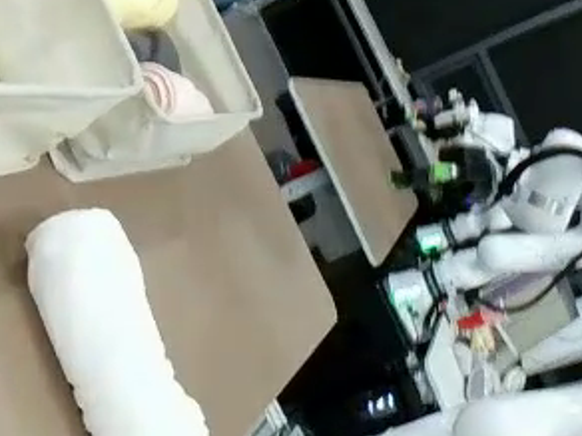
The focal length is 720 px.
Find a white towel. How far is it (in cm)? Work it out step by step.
Position in the image: (112, 341)
Endpoints: (59, 363), (157, 323)
Apparent span = sqrt((157 - 59)^2 + (363 - 323)^2) = 106 px
Physical span ≈ 7.9 cm
Depth = focal length * physical span / apparent span = 720 * 7.9 / 106 = 53.7 cm
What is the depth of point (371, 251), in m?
2.054
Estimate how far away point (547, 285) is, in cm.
207.2
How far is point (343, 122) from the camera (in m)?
2.333
